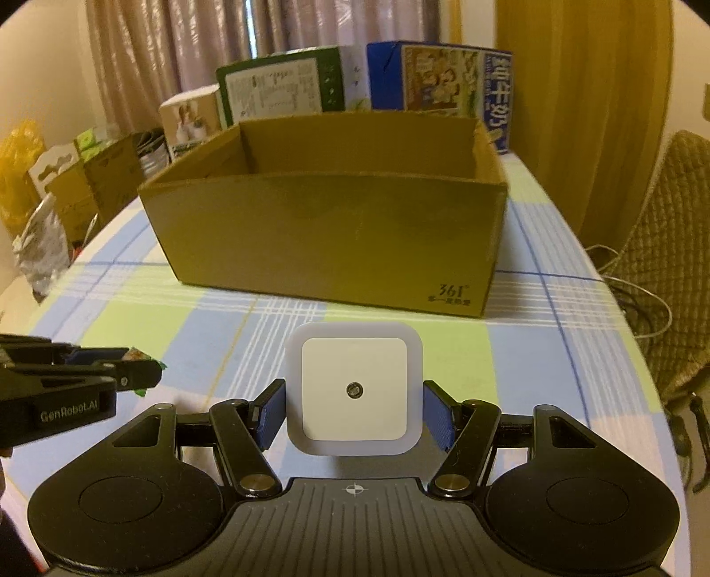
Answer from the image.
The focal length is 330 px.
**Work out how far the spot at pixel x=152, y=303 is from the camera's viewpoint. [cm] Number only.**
33.5

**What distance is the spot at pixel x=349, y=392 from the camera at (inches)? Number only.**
5.3

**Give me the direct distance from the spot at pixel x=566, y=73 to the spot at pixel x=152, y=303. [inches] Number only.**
34.0

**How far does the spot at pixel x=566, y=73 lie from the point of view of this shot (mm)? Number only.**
467

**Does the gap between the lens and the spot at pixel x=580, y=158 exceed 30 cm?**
yes

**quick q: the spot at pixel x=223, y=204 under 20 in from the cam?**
yes

